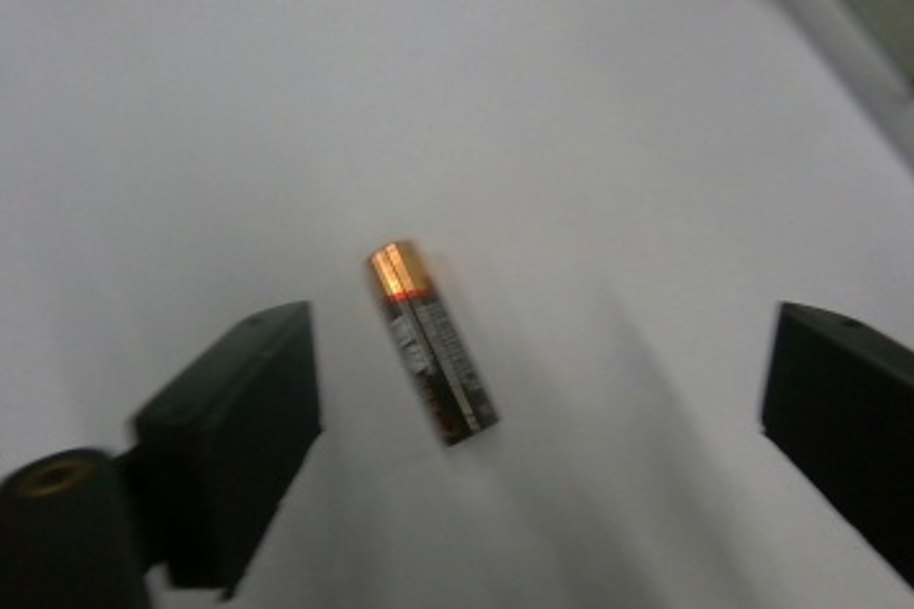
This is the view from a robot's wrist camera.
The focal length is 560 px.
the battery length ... 49 millimetres.
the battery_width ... 14 millimetres.
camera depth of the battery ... 126 millimetres.
